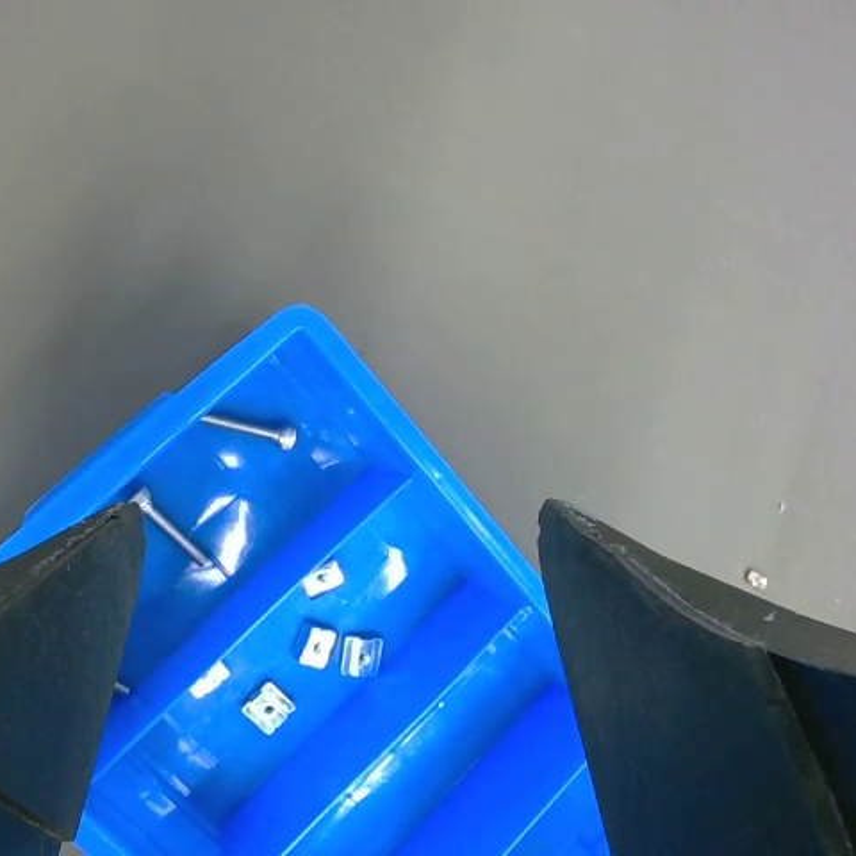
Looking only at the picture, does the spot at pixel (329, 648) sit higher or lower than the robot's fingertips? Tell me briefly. The spot at pixel (329, 648) is lower in the picture.
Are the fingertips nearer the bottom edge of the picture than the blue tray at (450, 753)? No.
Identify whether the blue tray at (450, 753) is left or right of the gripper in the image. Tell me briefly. right
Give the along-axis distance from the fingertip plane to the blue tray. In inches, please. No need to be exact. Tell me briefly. 1 inch forward.
